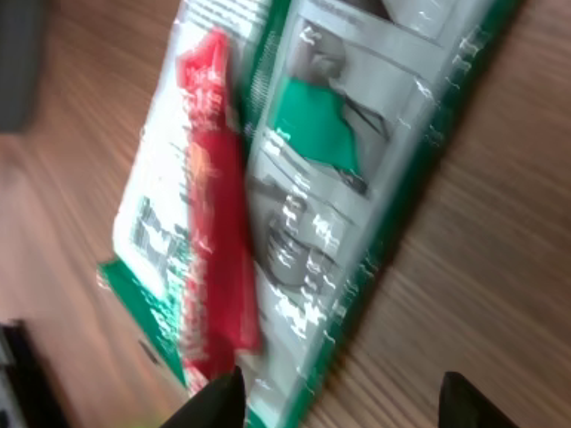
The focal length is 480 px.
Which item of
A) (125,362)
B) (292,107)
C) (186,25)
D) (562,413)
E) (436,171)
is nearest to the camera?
(562,413)

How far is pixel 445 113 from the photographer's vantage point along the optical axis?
12.7 centimetres

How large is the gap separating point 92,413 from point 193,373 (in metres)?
0.194

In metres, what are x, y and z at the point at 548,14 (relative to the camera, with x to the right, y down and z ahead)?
(0.065, -0.049, 0.111)

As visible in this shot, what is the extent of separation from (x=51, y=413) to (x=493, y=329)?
348 millimetres

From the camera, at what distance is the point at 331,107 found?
5.70 inches

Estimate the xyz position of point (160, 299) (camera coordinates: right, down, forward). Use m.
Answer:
(-0.056, 0.039, 0.228)

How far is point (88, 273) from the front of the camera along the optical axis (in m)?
0.323

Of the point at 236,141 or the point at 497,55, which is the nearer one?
the point at 497,55

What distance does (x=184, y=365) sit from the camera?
176 mm

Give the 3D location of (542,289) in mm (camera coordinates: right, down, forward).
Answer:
(65, 19, 114)

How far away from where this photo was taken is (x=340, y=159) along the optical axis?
14.5cm

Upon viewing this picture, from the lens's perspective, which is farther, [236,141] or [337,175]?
[236,141]

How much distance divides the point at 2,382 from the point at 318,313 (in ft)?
1.043

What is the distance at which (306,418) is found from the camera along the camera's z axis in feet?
0.587

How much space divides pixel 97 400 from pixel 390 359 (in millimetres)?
241

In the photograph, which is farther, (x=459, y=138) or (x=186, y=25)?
(x=186, y=25)

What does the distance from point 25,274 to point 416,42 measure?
0.393 meters

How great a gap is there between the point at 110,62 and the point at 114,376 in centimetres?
18.5

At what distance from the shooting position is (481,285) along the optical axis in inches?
4.97

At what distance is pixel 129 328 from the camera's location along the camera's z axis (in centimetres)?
28.3

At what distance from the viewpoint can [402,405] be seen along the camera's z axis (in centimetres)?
14.6

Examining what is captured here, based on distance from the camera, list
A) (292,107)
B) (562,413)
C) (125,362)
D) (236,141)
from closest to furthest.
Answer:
(562,413)
(292,107)
(236,141)
(125,362)
